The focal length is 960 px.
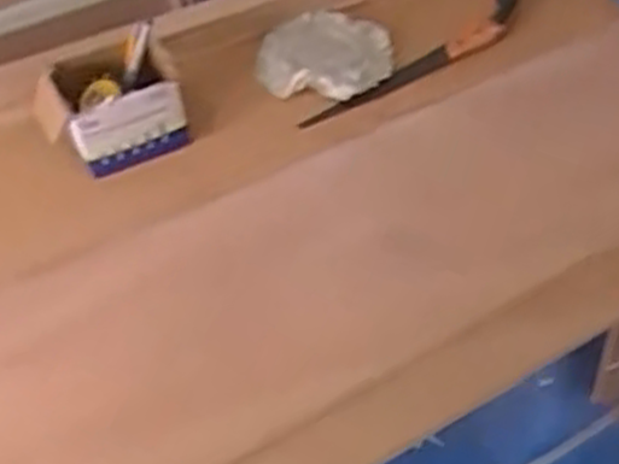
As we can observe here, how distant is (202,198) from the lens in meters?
1.15

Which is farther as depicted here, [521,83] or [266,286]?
[521,83]

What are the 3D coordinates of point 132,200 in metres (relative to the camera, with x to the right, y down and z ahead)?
(-0.202, -0.035, 1.158)

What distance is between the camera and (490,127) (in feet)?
3.75

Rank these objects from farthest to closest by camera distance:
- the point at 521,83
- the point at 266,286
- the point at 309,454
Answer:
the point at 521,83
the point at 266,286
the point at 309,454

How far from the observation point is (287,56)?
1247 millimetres

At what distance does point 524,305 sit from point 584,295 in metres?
0.06

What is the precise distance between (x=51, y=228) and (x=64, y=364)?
19.3 centimetres

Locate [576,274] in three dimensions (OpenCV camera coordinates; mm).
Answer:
(280, 44, 979)

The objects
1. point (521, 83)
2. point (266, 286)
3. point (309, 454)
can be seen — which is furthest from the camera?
point (521, 83)

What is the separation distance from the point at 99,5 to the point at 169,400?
0.69 m

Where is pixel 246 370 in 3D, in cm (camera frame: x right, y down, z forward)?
(-6.2, 14.3, 99.7)

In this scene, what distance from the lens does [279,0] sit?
1.37m

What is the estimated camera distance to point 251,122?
3.946 feet

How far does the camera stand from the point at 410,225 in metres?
1.05

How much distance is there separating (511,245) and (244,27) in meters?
0.54

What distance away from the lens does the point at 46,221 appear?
3.827ft

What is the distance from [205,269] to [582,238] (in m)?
0.41

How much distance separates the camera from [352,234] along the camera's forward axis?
1067 mm

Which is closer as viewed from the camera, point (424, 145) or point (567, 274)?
point (567, 274)

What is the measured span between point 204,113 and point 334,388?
459mm

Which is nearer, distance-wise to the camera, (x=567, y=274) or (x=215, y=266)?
(x=567, y=274)

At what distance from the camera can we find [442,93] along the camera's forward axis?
1.21 m
